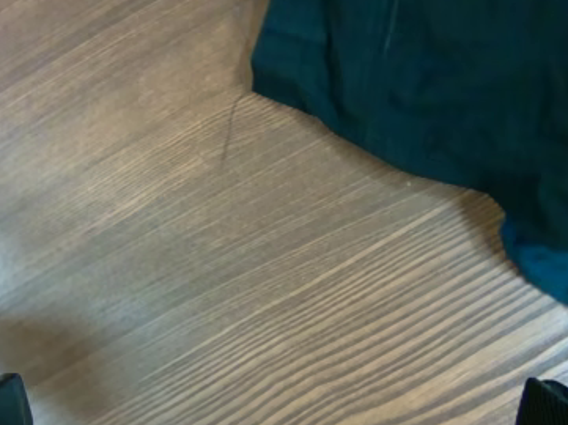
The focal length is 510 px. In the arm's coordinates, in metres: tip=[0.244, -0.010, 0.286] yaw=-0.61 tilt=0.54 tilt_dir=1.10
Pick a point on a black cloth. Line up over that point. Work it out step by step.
Black cloth: pixel (543, 74)
Going straight down, the gripper lands at: (318, 302)
Error right in the picture ≈ 0.141 m
Error up in the picture ≈ 0.145 m
Picture right, in the arm's axes = (cos(yaw), sin(yaw)) = (cos(-0.61), sin(-0.61)) = (0.820, -0.573)
Picture up, in the arm's axes = (-sin(yaw), cos(yaw)) = (0.573, 0.820)
Move = error right × picture right + error up × picture up = 0.141 × (0.820, -0.573) + 0.145 × (0.573, 0.820) = (0.199, 0.038) m
New position = tip + move = (0.244, -0.010) + (0.199, 0.038) = (0.443, 0.028) m
Distance to move = √(0.199² + 0.038²) = 0.203 m
Lined up to begin with (within 0.02 m)? 0.203 ≥ 0.02, so no
